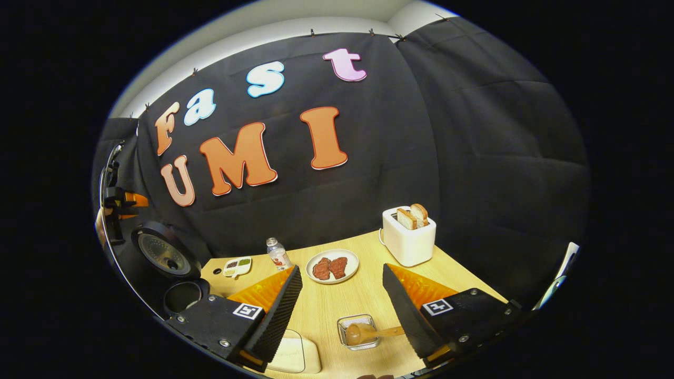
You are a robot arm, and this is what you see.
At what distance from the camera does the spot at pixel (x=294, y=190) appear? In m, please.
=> I'd estimate 0.762 m.
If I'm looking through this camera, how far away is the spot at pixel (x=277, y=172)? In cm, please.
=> Approximately 72.5 cm.
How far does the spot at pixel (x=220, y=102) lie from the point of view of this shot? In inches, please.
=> 22.4 in or so.
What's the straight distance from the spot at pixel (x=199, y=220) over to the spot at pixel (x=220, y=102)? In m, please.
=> 0.746 m
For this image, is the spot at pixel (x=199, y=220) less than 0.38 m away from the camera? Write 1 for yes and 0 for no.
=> 0
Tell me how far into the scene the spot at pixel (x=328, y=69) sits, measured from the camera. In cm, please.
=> Maybe 61.8 cm.
